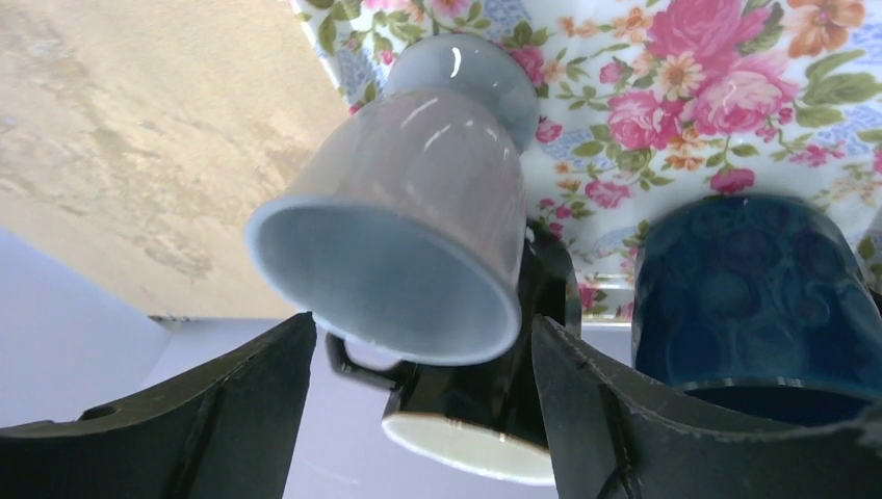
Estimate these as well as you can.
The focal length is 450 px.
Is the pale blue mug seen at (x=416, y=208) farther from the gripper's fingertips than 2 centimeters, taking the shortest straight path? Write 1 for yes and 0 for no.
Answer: 1
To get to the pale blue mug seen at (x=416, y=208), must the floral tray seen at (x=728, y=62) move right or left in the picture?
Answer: Left.
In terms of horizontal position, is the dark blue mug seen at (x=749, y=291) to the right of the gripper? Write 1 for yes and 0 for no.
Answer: 1
